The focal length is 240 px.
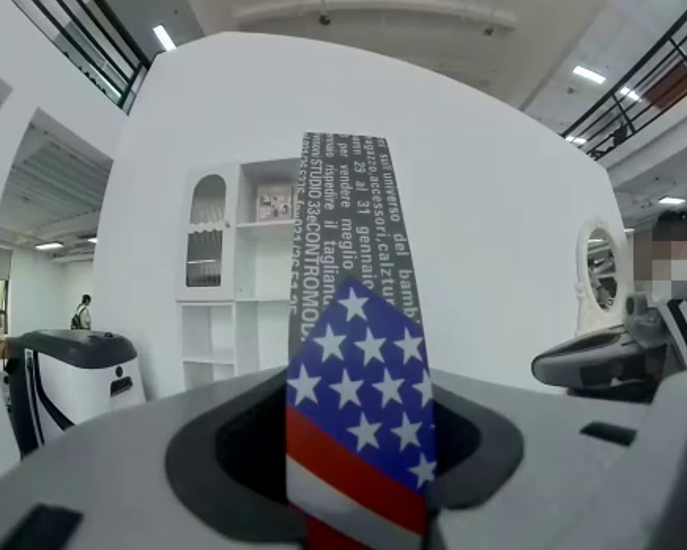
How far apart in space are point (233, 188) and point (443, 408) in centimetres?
112.2

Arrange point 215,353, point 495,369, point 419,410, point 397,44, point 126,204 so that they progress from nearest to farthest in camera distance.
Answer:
point 419,410
point 215,353
point 495,369
point 126,204
point 397,44

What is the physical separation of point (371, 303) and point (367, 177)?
0.188ft

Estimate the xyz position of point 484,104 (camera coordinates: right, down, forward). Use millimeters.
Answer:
(1012, -1181, 1292)

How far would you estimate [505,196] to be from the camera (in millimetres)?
1211

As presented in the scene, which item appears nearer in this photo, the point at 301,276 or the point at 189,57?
the point at 301,276

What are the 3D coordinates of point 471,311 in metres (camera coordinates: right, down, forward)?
(0.656, 0.194, 1.140)

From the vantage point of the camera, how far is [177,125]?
1289 mm

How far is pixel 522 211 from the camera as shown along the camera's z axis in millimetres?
1200

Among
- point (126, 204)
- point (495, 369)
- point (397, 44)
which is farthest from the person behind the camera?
point (397, 44)

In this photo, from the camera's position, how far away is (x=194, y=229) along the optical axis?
94.4 centimetres

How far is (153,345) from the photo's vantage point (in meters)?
1.122

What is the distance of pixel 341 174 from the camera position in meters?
0.101

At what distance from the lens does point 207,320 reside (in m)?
1.115

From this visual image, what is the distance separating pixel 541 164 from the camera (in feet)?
4.065

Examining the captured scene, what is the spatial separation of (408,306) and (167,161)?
183.5 cm

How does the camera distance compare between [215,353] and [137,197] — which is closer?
[215,353]

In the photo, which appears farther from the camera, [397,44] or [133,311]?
[397,44]

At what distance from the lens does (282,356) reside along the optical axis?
1.134 metres

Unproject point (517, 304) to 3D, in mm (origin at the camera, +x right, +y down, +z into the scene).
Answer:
(948, 179, 1141)

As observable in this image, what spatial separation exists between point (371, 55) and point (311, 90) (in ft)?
1.940

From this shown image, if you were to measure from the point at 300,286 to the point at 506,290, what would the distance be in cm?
139.8

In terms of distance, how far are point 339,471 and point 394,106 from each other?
168.9cm
